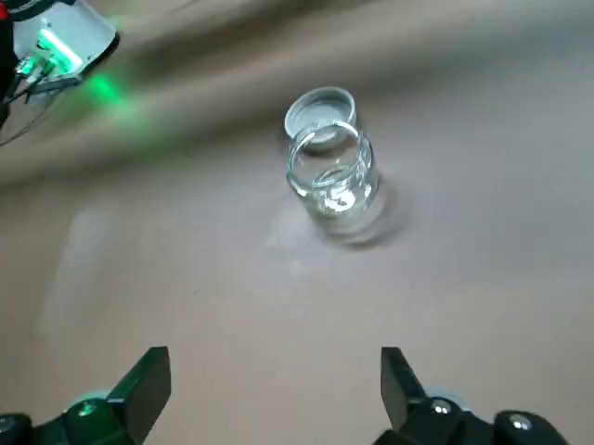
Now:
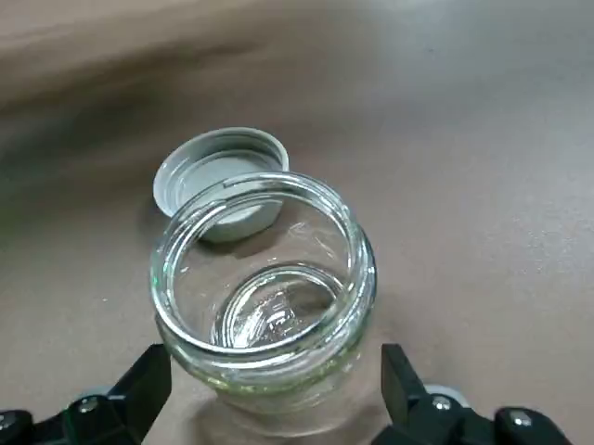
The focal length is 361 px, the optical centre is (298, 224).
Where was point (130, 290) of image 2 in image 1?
[272, 172]
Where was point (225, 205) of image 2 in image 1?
[314, 131]
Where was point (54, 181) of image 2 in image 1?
[233, 116]
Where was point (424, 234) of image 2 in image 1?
[421, 151]
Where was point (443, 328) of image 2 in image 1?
[414, 196]
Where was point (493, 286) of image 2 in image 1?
[447, 179]
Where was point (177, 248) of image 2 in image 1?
[294, 148]
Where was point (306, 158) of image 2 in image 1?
[369, 105]
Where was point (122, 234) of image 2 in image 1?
[268, 145]
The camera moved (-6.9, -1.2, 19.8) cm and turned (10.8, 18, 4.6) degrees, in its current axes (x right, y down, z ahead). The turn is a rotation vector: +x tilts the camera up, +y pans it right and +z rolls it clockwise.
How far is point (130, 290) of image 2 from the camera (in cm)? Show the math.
Match in image 1: (272, 172)
Lens distortion: small
Corrected for the turn = (272, 172) rotated by (-10.8, -18, -4.6) degrees = (150, 247)
Disparity in y = 247 - 290 = -43 px
Pixels from centre = 247 - 224 = 23 px
Depth = (focal length * move down - pixels from centre * move ahead) / disparity = (361 * (-1.2) - 23 * 19.8) / (-43) = (-433.2 - 455.4) / (-43) = -888.6 / (-43) = 20.7 cm
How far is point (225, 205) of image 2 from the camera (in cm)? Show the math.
Match in image 1: (314, 131)
Lens distortion: small
Corrected for the turn = (314, 131) rotated by (-10.8, -18, -4.6) degrees = (194, 203)
Disparity in x = 194 - 225 = -31 px
Pixels from centre = 194 - 298 = -104 px
Depth = (focal length * move right - pixels from centre * move ahead) / disparity = (361 * (-6.9) - (-104) * 19.8) / (-31) = (-2490.9 - (-2059.2)) / (-31) = -431.7 / (-31) = 13.9 cm
